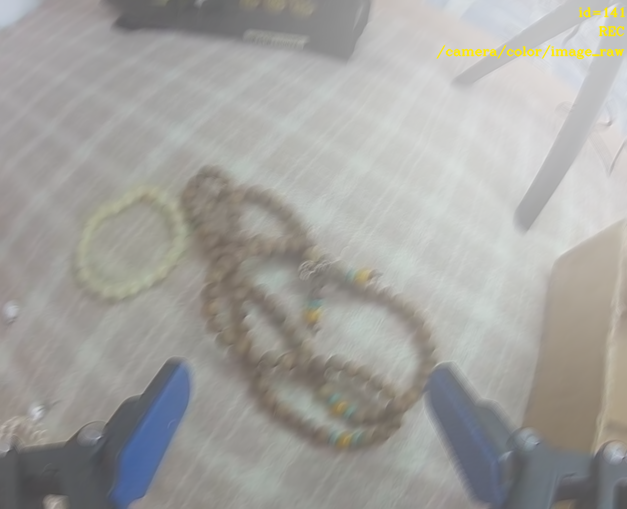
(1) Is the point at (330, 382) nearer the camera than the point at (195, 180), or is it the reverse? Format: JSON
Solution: {"value": "point at (330, 382)"}
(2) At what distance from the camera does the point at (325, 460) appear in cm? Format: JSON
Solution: {"value_cm": 12}
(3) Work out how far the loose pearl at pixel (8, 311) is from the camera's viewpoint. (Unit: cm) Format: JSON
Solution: {"value_cm": 12}
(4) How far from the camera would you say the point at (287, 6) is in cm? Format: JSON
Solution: {"value_cm": 20}
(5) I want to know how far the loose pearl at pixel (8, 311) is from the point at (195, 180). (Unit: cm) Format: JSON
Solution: {"value_cm": 12}
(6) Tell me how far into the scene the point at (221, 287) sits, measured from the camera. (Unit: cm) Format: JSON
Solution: {"value_cm": 15}
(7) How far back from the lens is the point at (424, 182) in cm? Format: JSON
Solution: {"value_cm": 19}
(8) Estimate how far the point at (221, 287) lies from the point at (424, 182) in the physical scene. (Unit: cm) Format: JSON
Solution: {"value_cm": 13}
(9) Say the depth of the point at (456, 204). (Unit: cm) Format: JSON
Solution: {"value_cm": 19}
